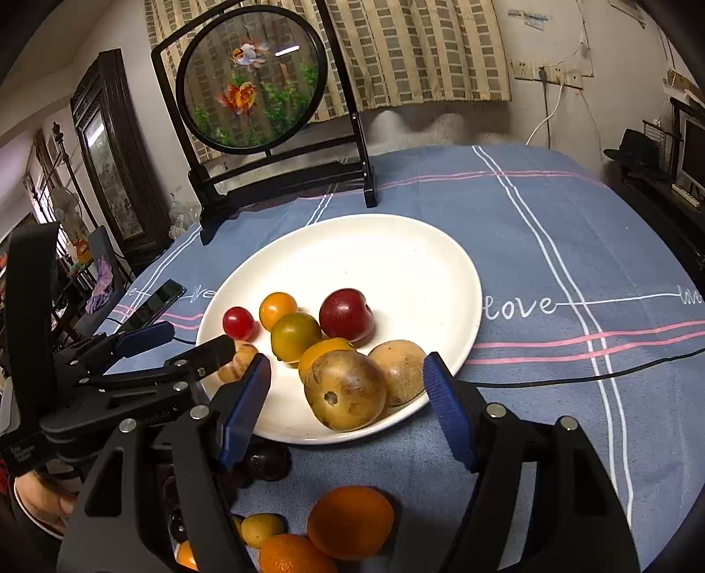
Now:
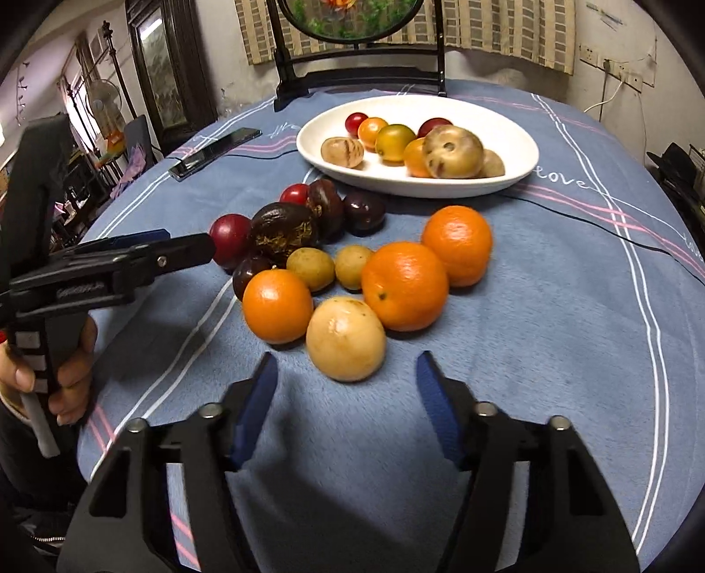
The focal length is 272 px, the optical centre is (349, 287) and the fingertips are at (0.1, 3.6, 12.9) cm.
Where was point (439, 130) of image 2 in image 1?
[320, 367]
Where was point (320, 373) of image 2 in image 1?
out of view
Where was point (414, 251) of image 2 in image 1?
[289, 554]
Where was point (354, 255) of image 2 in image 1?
[252, 534]
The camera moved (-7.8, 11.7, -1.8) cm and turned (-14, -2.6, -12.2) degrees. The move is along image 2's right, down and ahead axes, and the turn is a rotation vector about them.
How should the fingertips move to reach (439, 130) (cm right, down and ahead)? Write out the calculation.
Same point in image 1: (320, 367)
Lens distortion: too large to triangulate
Estimated depth ≈ 16.5 cm
Right of the camera ≈ 6.5 cm
Down from the camera ≈ -11.3 cm
From the fingertips = (right, down, depth) − fingertips = (6.5, -11.3, 16.5) − (0.1, 3.6, 12.9) = (6.4, -14.9, 3.6) cm
Between the fingers? no
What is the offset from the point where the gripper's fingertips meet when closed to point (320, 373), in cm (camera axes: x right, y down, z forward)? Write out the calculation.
Same point in image 1: out of view, so can't triangulate
Estimated depth ≈ 13.1 cm
Right of the camera ≈ -1.4 cm
Down from the camera ≈ 4.3 cm
From the fingertips = (right, down, depth) − fingertips = (-1.4, 4.3, 13.1) − (0.1, 3.6, 12.9) = (-1.5, 0.7, 0.2) cm
Between the fingers? yes
